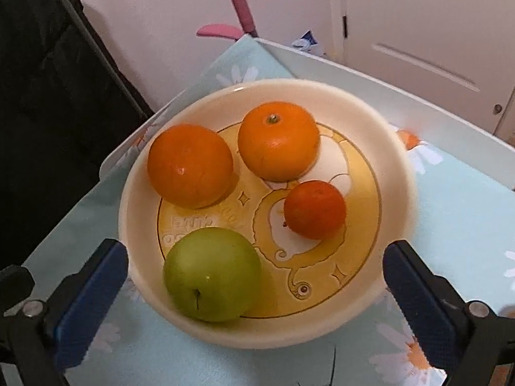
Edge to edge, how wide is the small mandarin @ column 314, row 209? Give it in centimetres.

3.8 centimetres

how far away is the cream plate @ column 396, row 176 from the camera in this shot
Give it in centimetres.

18.1 centimetres

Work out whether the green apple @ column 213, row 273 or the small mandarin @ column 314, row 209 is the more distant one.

The small mandarin

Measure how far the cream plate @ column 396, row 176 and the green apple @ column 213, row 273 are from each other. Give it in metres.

0.127 metres

